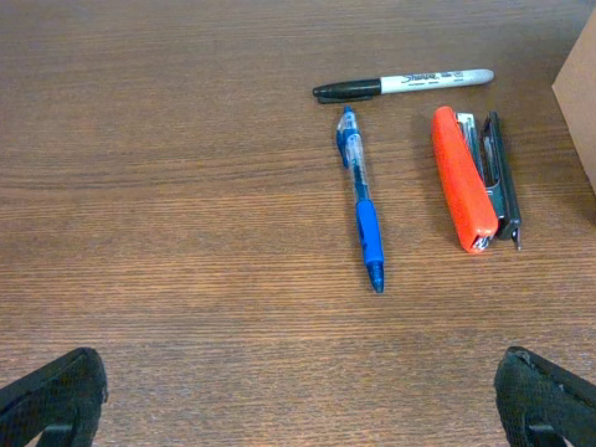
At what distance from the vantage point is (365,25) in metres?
0.36

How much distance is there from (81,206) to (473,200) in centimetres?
24.5

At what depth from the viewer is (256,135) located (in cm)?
29.2

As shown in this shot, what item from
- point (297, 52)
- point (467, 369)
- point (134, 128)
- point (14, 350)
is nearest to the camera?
point (467, 369)

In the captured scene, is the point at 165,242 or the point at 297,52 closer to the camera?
the point at 165,242

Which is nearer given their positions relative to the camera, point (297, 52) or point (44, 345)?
point (44, 345)

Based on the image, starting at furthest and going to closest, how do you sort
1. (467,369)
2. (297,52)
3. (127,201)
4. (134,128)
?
(297,52) > (134,128) > (127,201) > (467,369)

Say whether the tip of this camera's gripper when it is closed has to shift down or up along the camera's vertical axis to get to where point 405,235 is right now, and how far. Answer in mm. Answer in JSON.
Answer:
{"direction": "up", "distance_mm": 27}

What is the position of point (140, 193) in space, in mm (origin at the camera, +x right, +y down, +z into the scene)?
(-104, -20, 270)

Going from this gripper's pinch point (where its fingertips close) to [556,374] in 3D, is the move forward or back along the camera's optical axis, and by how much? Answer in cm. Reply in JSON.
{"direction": "back", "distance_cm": 2.0}

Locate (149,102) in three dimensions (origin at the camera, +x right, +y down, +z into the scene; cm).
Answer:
(-11.8, -9.7, 32.3)

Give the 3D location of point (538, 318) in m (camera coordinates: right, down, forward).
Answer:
(0.123, 0.049, 0.203)

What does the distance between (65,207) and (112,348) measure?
0.11 m

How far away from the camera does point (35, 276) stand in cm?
24.0

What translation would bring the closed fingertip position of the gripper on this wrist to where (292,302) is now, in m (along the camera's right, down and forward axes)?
(-0.004, 0.009, 0.123)

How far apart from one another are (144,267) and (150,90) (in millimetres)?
167

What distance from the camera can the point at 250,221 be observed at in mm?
251

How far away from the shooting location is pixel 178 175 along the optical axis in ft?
0.91

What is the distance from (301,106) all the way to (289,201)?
3.59 inches

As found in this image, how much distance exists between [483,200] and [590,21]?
13.4 centimetres

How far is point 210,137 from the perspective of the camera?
0.29 metres

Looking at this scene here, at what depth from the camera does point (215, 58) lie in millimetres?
350

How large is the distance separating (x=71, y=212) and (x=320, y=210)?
16.3cm

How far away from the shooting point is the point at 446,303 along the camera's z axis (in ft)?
0.69

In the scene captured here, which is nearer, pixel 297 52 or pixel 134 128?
pixel 134 128

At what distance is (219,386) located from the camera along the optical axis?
7.74 inches

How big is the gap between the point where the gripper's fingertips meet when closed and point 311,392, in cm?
10.7
